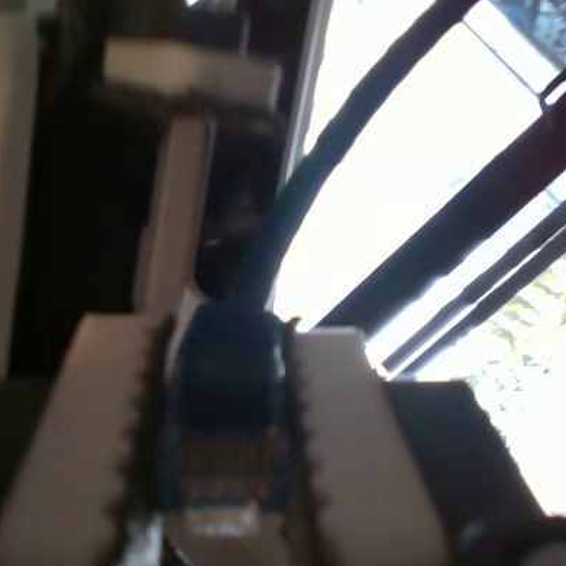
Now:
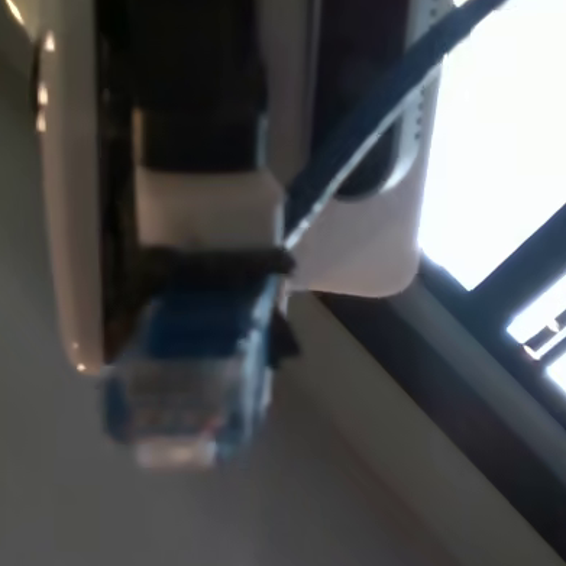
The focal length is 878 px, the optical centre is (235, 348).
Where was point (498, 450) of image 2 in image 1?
hidden
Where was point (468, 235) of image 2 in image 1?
[303, 282]
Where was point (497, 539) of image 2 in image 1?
out of view
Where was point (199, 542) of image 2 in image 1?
out of view
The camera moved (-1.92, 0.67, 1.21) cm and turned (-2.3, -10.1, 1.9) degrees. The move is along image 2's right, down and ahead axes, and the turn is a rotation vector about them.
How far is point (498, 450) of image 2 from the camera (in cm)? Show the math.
Same point in image 1: hidden, so can't triangulate
Depth ≈ 279.1 cm
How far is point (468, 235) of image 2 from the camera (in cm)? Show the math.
Same point in image 1: (303, 282)
Lens distortion: small
Corrected for the turn = (303, 282) rotated by (2.3, 10.1, -1.9) degrees = (460, 239)
Shift in x = 460 - 468 = -8 px, too small to triangulate
Depth ≈ 294.6 cm
